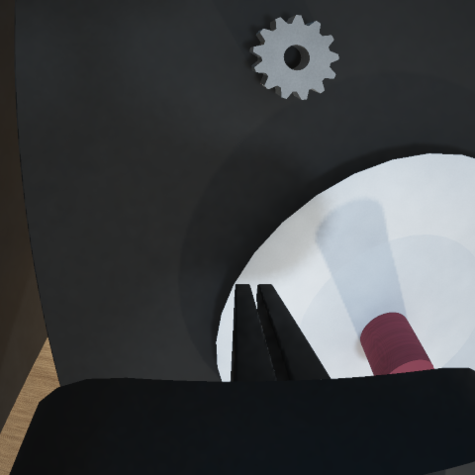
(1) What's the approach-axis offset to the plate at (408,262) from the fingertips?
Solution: 6.9 cm.
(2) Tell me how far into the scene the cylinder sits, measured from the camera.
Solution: 21.6 cm.
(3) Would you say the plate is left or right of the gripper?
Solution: Right.
